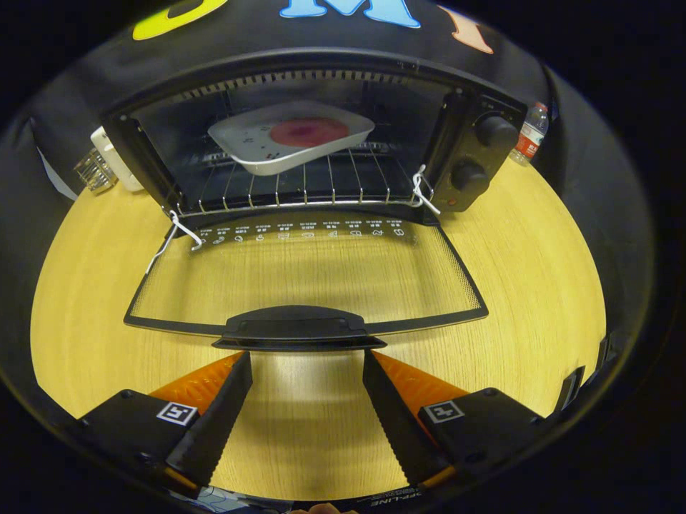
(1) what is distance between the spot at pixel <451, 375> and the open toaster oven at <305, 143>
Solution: approx. 28.2 cm
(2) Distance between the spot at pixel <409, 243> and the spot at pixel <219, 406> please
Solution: approx. 21.8 cm
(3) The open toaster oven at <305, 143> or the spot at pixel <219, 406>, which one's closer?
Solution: the spot at pixel <219, 406>
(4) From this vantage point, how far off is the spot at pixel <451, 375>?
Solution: approx. 15.7 cm
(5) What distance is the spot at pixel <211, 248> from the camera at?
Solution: approx. 20.7 cm
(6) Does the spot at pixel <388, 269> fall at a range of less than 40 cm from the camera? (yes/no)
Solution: yes
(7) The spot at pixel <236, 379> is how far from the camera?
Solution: approx. 10.2 cm
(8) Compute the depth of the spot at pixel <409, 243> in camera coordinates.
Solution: approx. 22.7 cm
